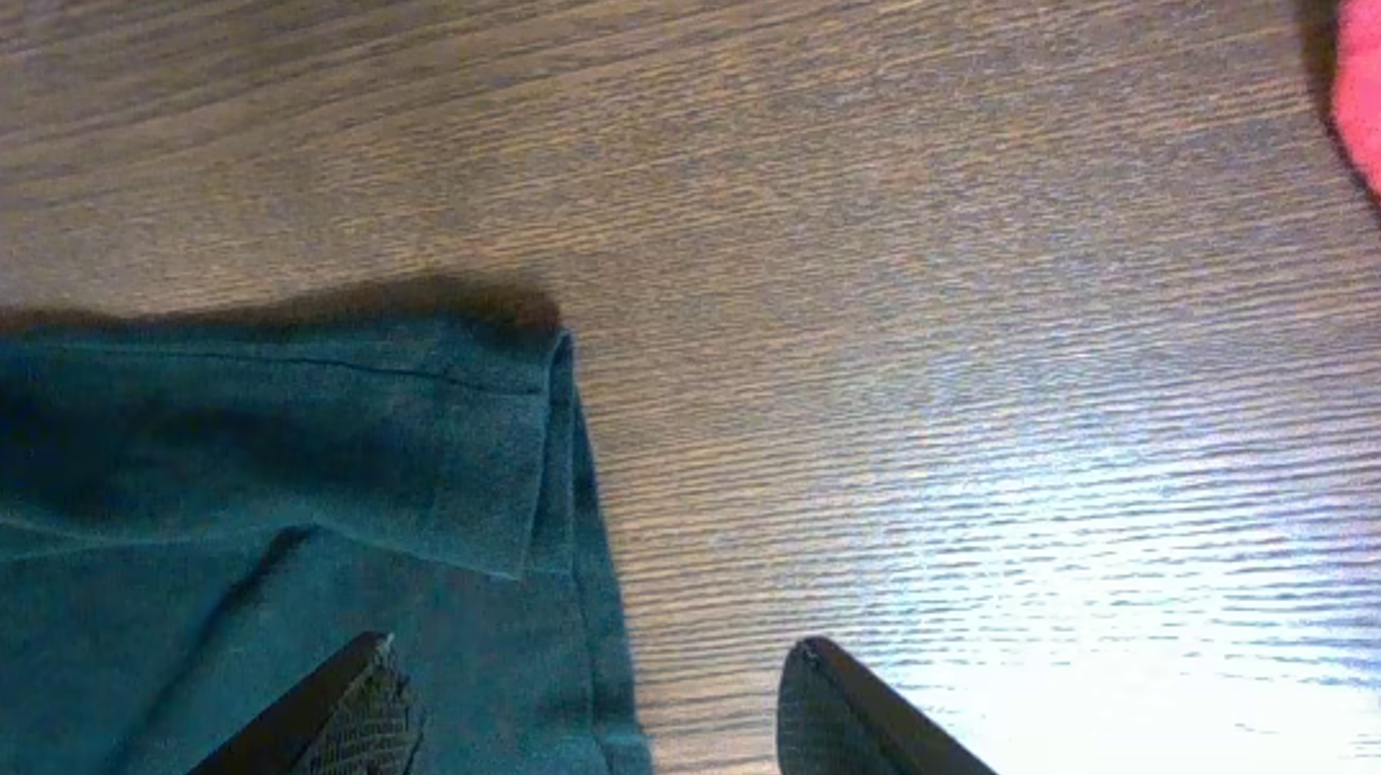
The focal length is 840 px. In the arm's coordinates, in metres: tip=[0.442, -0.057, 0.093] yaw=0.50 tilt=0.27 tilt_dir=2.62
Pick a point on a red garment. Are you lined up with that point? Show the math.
Red garment: pixel (1377, 83)
Spot straight below the gripper: (655, 442)
Gap right in the image ≈ 0.130 m
Gap up in the image ≈ 0.075 m
Image right, in the arm's axes = (cos(yaw), sin(yaw)) = (cos(0.50), sin(0.50)) = (0.878, 0.479)
Image up, in the arm's axes = (-sin(yaw), cos(yaw)) = (-0.479, 0.878)
Move = gap right * image right + gap up * image up = 0.130 * (0.878, 0.479) + 0.075 * (-0.479, 0.878) = (0.078, 0.128) m
Target = tip + move = (0.442, -0.057) + (0.078, 0.128) = (0.520, 0.071) m
Length of the move = sqrt(0.078^2 + 0.128^2) = 0.150 m
Lined up (within 0.02 m)? 0.150 >= 0.02, so no
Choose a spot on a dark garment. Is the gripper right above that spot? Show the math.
Dark garment: pixel (111, 517)
Spot straight below the gripper: (655, 442)
Gap right in the image ≈ -0.129 m
Gap up in the image ≈ -0.021 m
Image right, in the arm's axes = (cos(yaw), sin(yaw)) = (cos(0.50), sin(0.50)) = (0.878, 0.479)
Image up, in the arm's axes = (-sin(yaw), cos(yaw)) = (-0.479, 0.878)
Move = gap right * image right + gap up * image up = -0.129 * (0.878, 0.479) + (-0.021) * (-0.479, 0.878) = (-0.103, -0.080) m
Target = tip + move = (0.442, -0.057) + (-0.103, -0.080) = (0.339, -0.137) m
Length of the move = sqrt((-0.103)^2 + (-0.080)^2) = 0.130 m
Lined up (within 0.02 m)? 0.130 >= 0.02, so no
